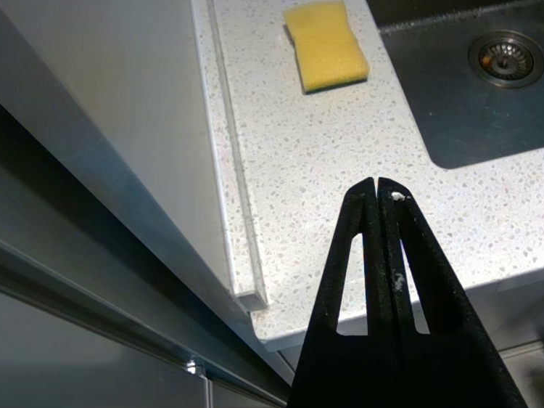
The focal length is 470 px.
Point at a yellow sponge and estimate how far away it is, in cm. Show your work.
Location: (330, 58)
Endpoints: (296, 52), (354, 36)
Apparent size = √((354 − 296)² + (52 − 36)²) = 60 px
True size ≈ 5.4 cm
Depth = focal length × true size / apparent size = 470 × 5.4 / 60 = 42.3 cm
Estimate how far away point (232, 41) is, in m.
0.46
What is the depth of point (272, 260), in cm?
34.7
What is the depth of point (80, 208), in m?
0.21
